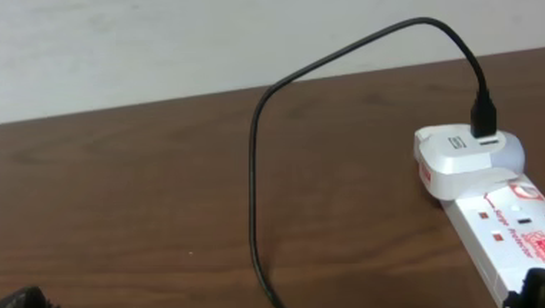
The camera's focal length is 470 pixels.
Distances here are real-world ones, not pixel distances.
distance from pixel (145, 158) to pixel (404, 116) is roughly 28 centimeters
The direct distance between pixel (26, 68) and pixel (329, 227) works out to 47 centimeters.
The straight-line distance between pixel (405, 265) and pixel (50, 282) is 27 centimeters.
